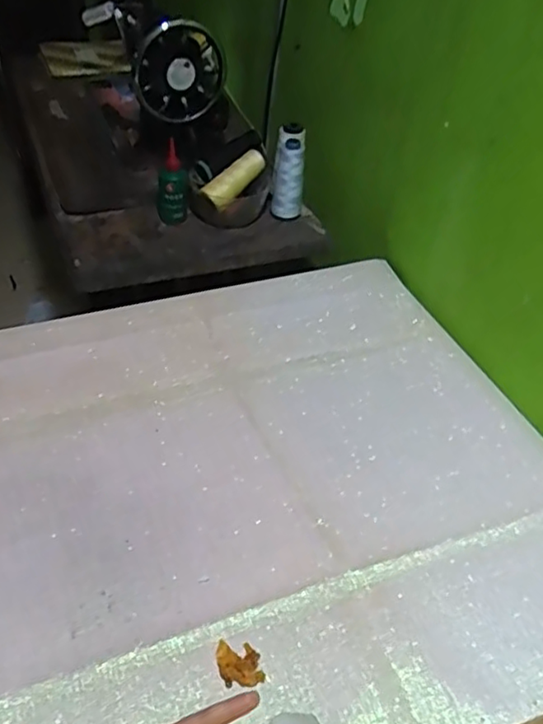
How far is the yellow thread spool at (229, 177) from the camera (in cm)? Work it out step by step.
Opposite edges: (210, 200), (264, 158)
Actual size: about 10.3 cm
Apparent size = sqrt((264 - 210)^2 + (200 - 158)^2) = 68 px
Focal length: about 620 px
Distance = focal length * actual size / apparent size = 620 * 10.3 / 68 = 93.9 cm
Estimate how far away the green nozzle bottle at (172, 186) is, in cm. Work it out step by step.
Opposite edges: (172, 138), (172, 225)
Actual size: about 12.7 cm
Apparent size = 225 - 138 = 87 px
Distance = focal length * actual size / apparent size = 620 * 12.7 / 87 = 90.5 cm
